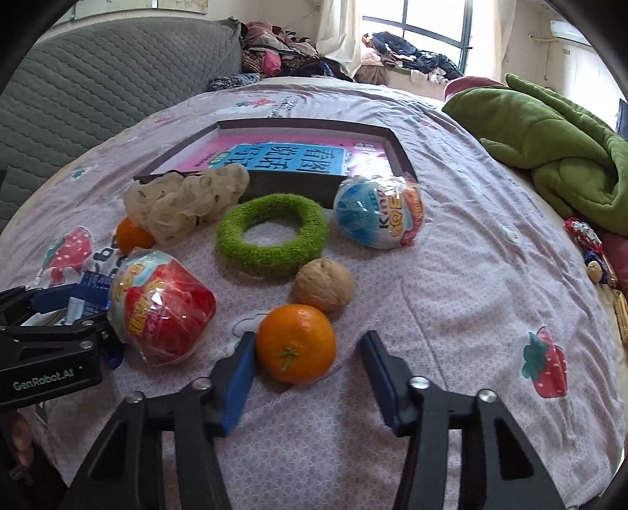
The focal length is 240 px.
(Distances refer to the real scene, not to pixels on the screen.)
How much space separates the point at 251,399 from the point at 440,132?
649 mm

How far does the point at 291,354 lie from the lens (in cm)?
9.9

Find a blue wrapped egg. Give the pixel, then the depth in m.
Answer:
[378,218], 0.146 m

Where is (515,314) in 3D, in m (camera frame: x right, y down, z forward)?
(0.154, 0.030, 0.132)

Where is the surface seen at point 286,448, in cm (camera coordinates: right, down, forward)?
(-1.2, 8.0, 9.0)

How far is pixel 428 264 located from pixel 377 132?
0.909ft

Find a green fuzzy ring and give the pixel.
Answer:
(272, 235)

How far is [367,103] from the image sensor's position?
0.560 meters

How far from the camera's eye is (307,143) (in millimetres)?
321

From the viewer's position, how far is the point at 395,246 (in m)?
0.165

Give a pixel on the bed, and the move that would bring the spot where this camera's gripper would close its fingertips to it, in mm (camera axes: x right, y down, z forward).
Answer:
(451, 243), offset (119, -63, 53)

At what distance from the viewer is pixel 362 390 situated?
0.110 m

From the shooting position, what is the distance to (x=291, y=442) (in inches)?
3.62

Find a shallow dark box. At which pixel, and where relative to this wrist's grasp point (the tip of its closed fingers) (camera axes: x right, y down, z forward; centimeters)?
(397, 149), offset (11.3, -20.5, 14.8)

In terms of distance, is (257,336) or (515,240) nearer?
(257,336)

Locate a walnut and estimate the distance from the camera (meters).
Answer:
[323,288], 0.120 meters

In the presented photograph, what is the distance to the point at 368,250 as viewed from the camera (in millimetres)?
169

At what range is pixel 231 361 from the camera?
0.090m

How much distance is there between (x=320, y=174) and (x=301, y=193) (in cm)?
2.5

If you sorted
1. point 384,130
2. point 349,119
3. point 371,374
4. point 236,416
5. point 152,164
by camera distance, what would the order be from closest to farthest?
point 236,416 < point 371,374 < point 152,164 < point 384,130 < point 349,119

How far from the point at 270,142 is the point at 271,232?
233mm

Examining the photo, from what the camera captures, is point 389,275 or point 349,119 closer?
point 389,275
